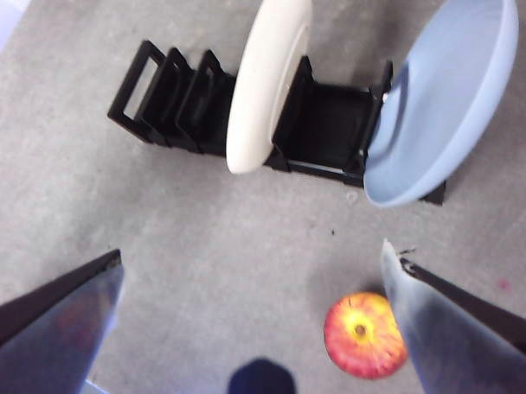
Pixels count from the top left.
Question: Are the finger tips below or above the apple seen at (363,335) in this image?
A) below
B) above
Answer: B)

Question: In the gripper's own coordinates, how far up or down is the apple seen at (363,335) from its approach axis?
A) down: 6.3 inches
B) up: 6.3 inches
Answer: A)

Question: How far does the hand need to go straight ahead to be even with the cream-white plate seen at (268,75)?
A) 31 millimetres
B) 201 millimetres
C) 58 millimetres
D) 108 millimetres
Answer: B)

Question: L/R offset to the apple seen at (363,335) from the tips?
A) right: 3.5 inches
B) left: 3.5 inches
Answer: A)

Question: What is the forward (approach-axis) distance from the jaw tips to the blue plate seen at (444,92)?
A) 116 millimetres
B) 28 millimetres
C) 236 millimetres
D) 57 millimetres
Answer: C)

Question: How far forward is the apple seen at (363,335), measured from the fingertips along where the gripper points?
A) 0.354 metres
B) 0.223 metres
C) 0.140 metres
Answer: C)

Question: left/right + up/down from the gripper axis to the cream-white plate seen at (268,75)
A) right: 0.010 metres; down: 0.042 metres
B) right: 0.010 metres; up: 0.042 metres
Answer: B)

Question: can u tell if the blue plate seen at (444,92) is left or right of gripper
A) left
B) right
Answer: B)

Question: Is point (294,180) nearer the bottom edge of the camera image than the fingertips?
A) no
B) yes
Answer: A)

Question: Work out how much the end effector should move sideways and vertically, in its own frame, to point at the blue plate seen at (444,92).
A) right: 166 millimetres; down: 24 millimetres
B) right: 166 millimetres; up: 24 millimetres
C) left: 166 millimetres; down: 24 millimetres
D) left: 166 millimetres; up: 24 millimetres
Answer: B)

